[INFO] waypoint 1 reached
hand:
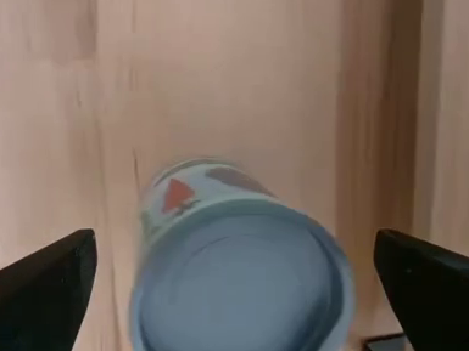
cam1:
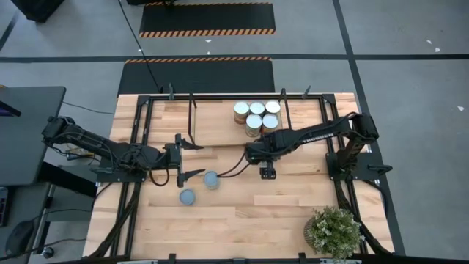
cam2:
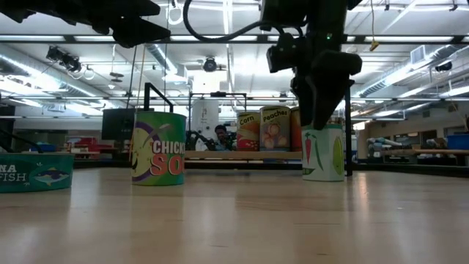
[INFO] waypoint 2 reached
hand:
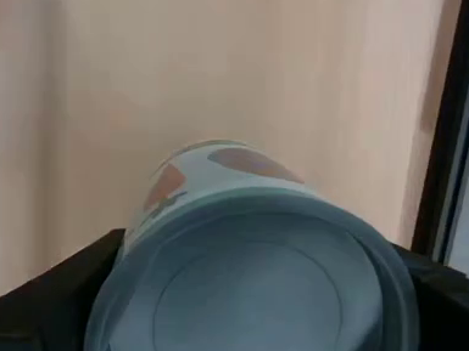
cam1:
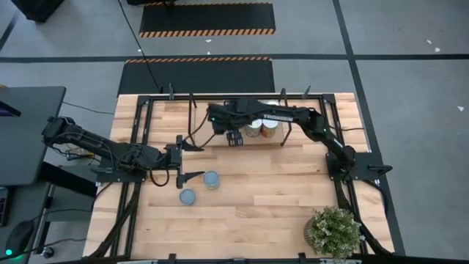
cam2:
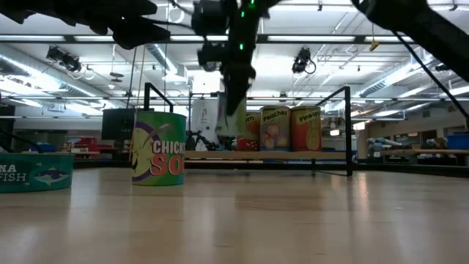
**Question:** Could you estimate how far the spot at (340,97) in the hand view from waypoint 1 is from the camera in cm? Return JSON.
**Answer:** {"value_cm": 19.1}

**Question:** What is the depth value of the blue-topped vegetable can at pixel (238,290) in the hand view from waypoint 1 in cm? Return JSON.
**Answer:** {"value_cm": 10.9}

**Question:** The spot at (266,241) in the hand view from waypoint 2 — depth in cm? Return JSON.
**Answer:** {"value_cm": 8.5}

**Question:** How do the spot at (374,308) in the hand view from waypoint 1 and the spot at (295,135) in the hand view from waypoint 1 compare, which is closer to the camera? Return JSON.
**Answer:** {"value": "spot at (295,135) in the hand view from waypoint 1"}

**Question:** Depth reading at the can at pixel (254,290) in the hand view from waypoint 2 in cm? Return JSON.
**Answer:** {"value_cm": 8.6}

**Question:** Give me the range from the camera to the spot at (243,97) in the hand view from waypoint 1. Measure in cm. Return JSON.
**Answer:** {"value_cm": 18.1}

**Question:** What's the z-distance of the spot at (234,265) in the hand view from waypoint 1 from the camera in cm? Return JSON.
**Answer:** {"value_cm": 10.8}

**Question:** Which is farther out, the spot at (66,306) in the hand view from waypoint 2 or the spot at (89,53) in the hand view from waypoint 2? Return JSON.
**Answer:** {"value": "spot at (89,53) in the hand view from waypoint 2"}

